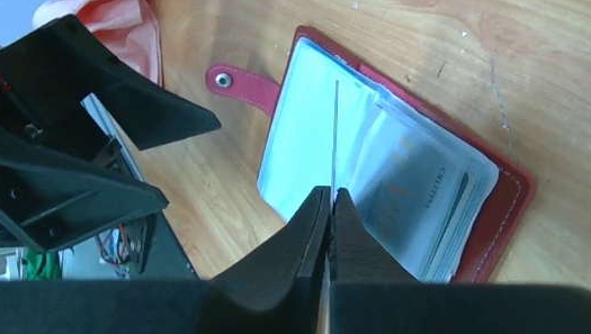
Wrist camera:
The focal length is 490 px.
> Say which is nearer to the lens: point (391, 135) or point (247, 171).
point (391, 135)
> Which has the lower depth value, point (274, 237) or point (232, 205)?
point (274, 237)
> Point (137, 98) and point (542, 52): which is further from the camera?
point (137, 98)
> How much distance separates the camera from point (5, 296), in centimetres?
4 centimetres
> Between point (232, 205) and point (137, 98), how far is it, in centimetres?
10 centimetres
